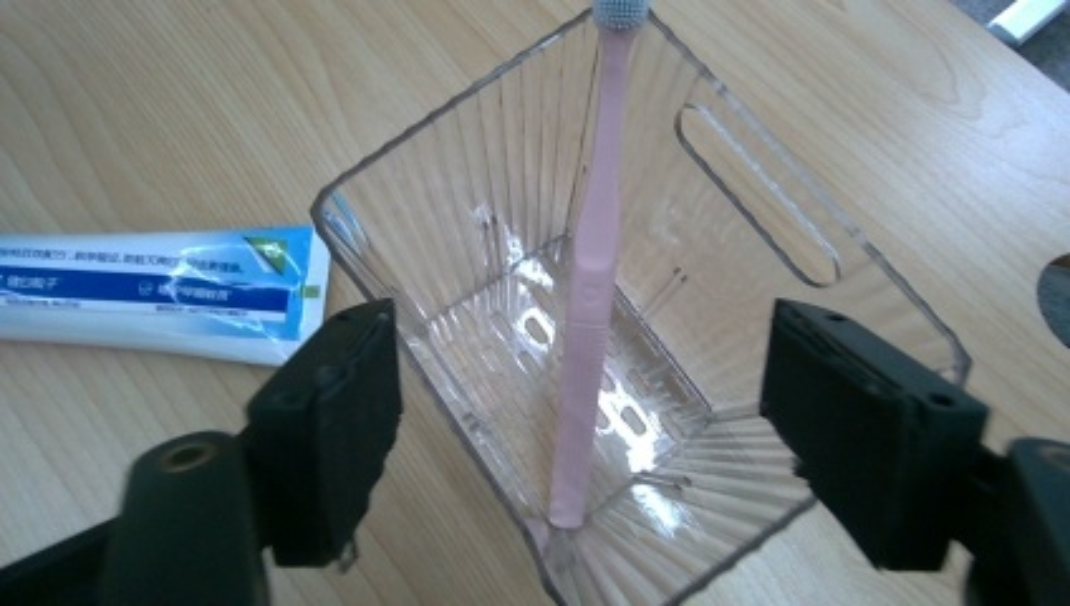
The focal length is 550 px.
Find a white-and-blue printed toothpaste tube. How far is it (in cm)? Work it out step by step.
Location: (210, 294)
Edges: (165, 233), (165, 349)
Size in pixels = 349 - 233 = 116 px
Physical size: about 4.4 cm
Depth = focal length * physical size / size in pixels = 550 * 4.4 / 116 = 20.9 cm
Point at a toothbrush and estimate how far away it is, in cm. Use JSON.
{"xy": [604, 236], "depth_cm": 14.5}
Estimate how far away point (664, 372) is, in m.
0.217
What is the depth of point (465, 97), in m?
0.124
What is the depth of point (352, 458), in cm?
7.6
